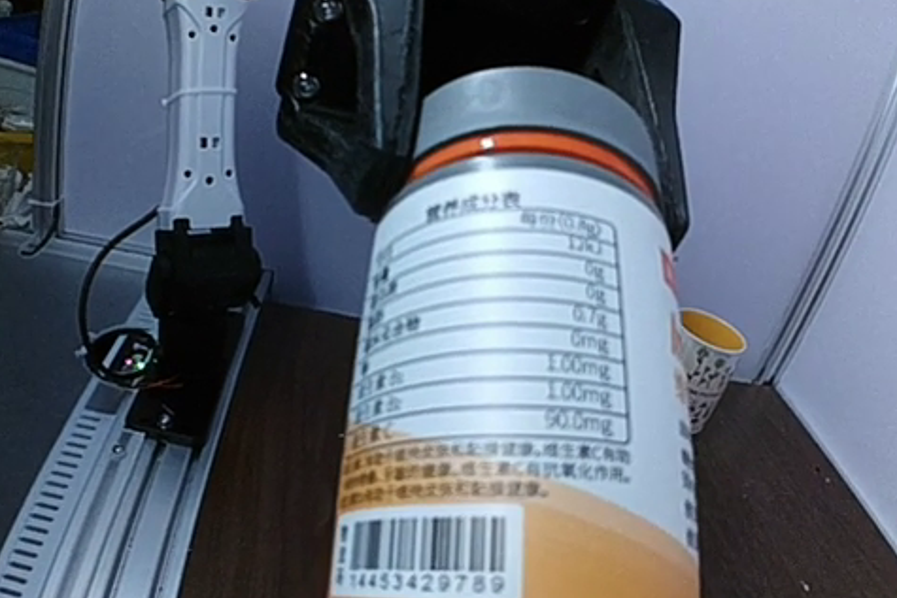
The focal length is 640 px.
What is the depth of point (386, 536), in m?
0.071
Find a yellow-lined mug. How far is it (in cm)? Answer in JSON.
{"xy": [710, 348], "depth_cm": 62.9}
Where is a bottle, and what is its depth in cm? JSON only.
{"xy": [514, 597], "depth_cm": 6.3}
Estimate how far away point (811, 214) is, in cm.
81.6
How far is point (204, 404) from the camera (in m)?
0.499
